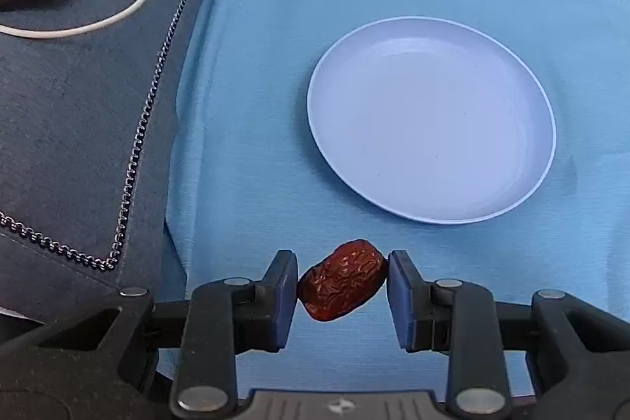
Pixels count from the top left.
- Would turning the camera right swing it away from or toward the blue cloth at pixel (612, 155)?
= toward
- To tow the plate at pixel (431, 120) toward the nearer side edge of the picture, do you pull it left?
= no
